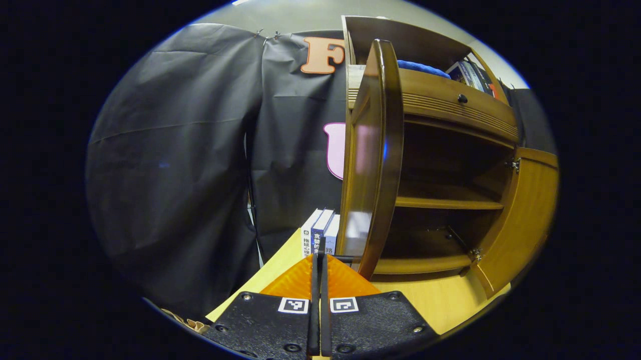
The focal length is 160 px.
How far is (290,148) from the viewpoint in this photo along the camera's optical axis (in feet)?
2.108

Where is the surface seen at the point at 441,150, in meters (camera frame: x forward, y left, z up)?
(0.525, -0.508, 0.155)

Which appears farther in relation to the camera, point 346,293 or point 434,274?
point 434,274

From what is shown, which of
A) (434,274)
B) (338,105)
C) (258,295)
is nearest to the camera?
(258,295)

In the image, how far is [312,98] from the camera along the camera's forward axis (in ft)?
2.032

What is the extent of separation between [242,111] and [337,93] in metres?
0.433

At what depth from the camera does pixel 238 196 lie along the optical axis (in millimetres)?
562

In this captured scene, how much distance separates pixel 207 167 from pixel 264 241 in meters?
0.484

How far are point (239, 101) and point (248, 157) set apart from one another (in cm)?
25.5

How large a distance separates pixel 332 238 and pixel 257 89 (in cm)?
67.8

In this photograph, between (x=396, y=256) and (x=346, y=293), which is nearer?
(x=346, y=293)

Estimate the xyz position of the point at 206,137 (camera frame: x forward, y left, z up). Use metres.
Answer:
(0.390, 0.361, 0.160)

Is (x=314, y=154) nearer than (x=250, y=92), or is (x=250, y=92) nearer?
(x=250, y=92)

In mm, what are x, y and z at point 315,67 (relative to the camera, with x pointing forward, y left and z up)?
(597, 26, 647)

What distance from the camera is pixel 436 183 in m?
0.549

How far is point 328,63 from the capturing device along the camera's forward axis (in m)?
0.594

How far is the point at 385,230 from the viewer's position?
0.123 metres

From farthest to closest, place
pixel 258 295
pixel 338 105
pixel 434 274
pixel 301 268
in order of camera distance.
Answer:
pixel 338 105 > pixel 434 274 > pixel 301 268 > pixel 258 295

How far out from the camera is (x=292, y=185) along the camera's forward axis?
0.697 m

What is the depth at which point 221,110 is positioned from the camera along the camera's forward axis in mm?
412

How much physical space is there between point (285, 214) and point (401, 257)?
0.547m

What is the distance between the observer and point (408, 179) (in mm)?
596

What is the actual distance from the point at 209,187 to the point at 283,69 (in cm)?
67.8
